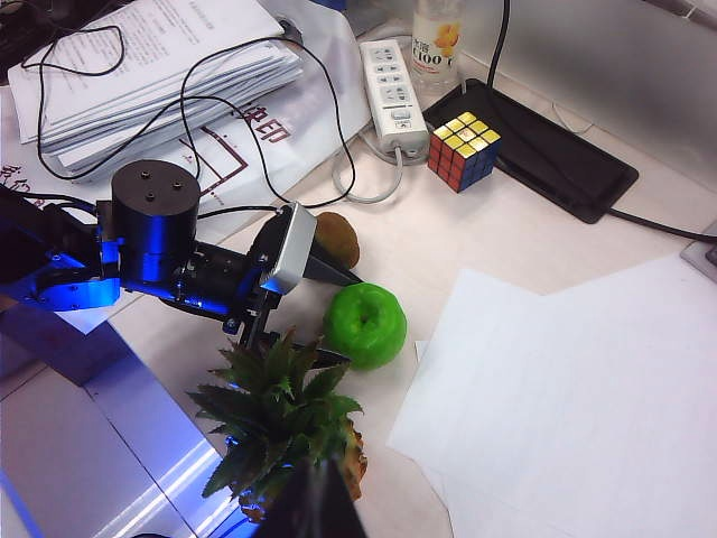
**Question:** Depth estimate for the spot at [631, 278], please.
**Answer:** About 55.0 centimeters from the camera.

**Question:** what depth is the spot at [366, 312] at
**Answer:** Roughly 46.0 centimeters.

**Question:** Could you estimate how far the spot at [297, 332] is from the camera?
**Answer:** Looks like 51.9 centimeters.

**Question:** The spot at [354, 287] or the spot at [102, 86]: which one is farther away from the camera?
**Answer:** Farther: the spot at [102, 86]

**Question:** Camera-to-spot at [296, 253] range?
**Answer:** Somewhere near 37.4 centimeters.

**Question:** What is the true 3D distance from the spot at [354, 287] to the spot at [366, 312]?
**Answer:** Approximately 2.6 centimeters.

